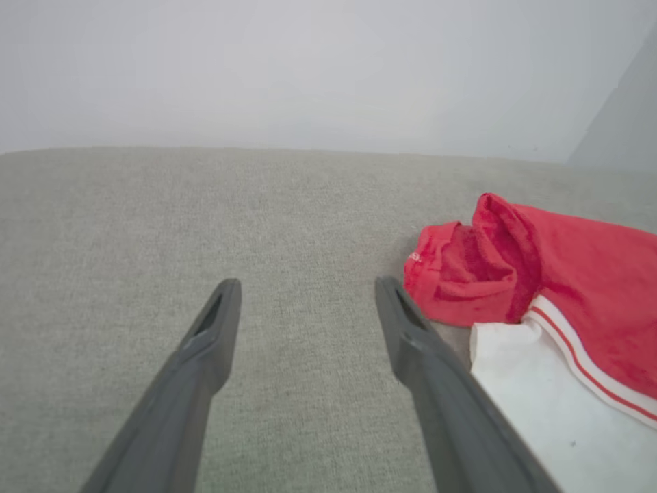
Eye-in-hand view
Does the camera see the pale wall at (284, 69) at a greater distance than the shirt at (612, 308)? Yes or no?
Yes.

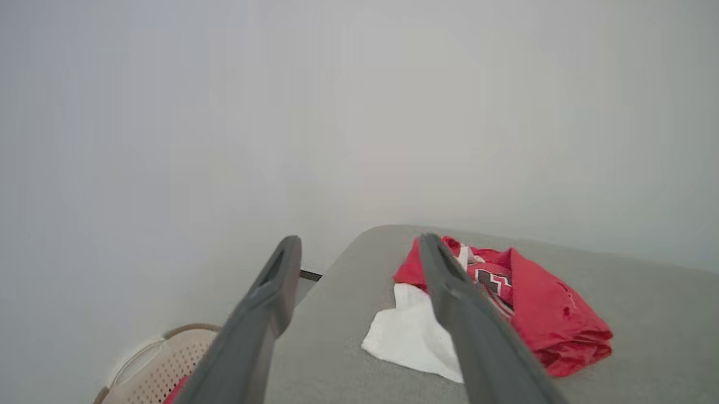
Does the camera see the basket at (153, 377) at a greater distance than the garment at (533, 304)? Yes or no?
Yes.

